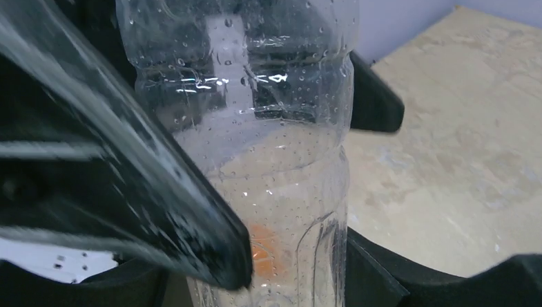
Figure out the depth difference between the point at x=429, y=68 and the closer point at x=416, y=141
Give it in centimeters. Round it. -> about 8 centimetres
Figure out the depth difference between the point at x=480, y=196 and the closer point at x=18, y=128
Give it in centimeters. Round it. -> about 32 centimetres
Figure out the depth difference between the point at x=429, y=97 and the closer point at x=486, y=218
Give it in centimeters. Round it. -> about 16 centimetres
Say the depth of the point at x=53, y=27. Give it in centimeters. Round it. -> about 6 centimetres
